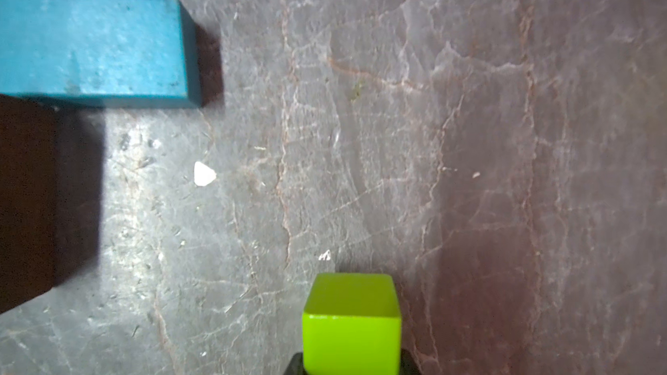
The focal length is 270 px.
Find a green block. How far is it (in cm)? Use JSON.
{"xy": [352, 318], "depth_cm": 7.9}
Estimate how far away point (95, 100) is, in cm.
9.1
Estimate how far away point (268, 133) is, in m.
0.11
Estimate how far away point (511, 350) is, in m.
0.15
